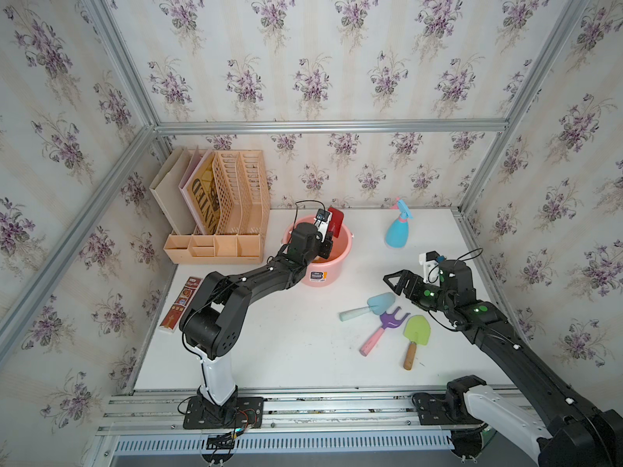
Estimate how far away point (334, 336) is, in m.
0.890
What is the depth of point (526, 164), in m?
0.939
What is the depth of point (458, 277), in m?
0.601
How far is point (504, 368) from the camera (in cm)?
50.8
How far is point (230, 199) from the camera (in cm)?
119.8
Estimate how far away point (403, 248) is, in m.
1.100
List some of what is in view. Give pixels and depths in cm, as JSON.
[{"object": "blue pink spray bottle", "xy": [397, 237], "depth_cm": 110.0}, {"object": "green shovel wooden handle", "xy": [417, 328], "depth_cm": 88.9}, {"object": "purple rake pink handle", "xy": [387, 320], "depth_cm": 91.0}, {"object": "pink yellow magazine", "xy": [199, 186], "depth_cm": 94.3}]
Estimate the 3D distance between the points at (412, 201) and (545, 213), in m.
0.484
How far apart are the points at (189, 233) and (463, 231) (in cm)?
108.0
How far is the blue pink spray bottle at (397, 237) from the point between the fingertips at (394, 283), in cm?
32.9
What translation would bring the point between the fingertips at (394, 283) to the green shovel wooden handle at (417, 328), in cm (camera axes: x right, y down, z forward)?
9.2, 15.5, 7.8
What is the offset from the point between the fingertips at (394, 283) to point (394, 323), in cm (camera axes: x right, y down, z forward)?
2.2, 13.8, 7.9
